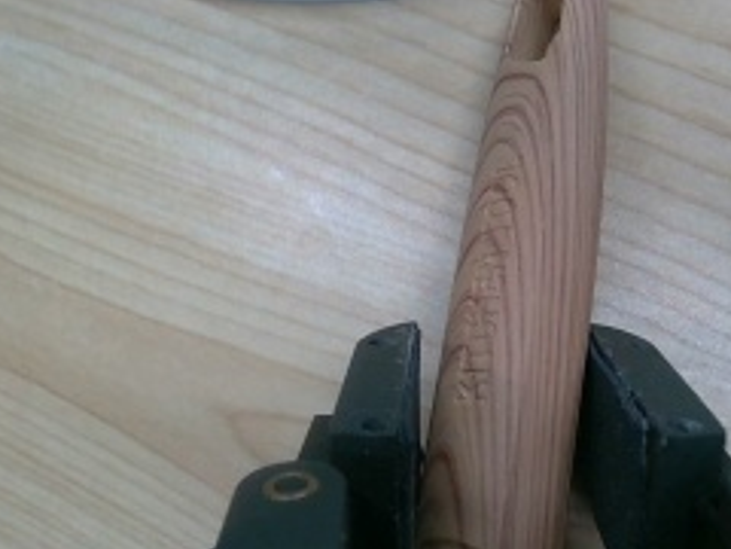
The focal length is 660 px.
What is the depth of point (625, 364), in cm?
8.4
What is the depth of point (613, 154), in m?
0.120
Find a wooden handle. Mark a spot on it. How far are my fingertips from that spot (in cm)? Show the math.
Where the fingertips would meet: at (513, 398), depth ≈ 11.2 cm
Wooden handle: at (501, 440), depth ≈ 8.2 cm
Forward = object depth - fingertip depth = 8.2 - 11.2 = -3.0 cm
Right of the fingertips ≈ -0.4 cm
Down from the fingertips ≈ 0.4 cm
Distance = sqrt(forward^2 + right^2 + down^2) = sqrt((-3.0)^2 + (-0.4)^2 + 0.4^2) = 3.1 cm
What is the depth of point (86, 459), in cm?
12.5
